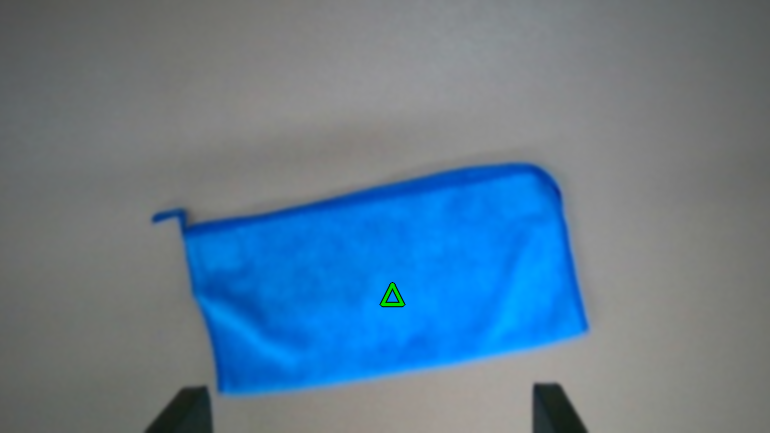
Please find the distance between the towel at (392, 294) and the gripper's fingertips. 258mm.
